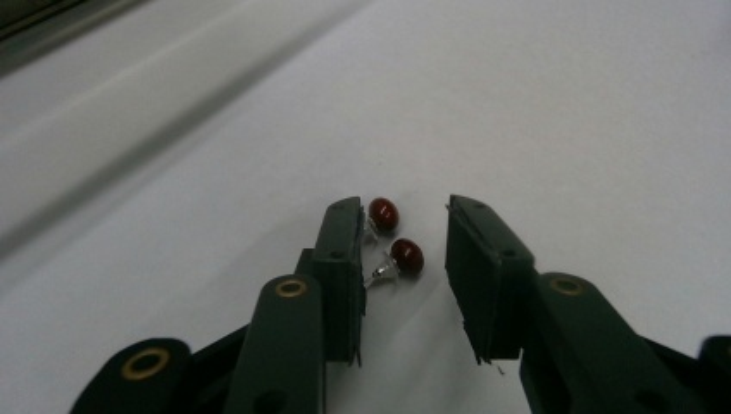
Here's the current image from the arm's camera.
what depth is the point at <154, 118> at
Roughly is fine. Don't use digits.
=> Five inches
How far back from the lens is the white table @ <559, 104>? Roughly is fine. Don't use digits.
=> Six inches
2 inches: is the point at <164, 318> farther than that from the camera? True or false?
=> True
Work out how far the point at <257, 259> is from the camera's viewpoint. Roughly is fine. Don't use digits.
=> Five inches
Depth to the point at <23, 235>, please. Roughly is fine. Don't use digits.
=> Four inches
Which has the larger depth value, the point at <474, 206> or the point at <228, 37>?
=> The point at <228, 37>
